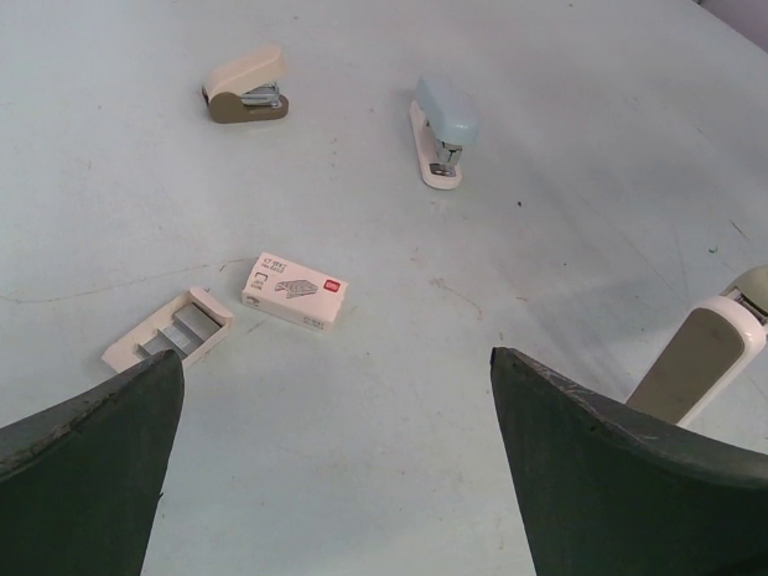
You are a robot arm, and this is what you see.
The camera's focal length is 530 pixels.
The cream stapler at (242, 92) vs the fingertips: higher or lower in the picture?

In the picture, the cream stapler at (242, 92) appears higher than the fingertips.

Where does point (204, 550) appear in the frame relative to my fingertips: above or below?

Point (204, 550) appears below the fingertips in the frame.

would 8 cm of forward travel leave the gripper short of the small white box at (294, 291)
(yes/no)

Yes

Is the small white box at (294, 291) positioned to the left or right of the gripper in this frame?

Should be left.

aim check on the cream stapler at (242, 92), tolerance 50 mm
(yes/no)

No

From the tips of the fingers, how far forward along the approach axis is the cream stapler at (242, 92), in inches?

11.5 in more.

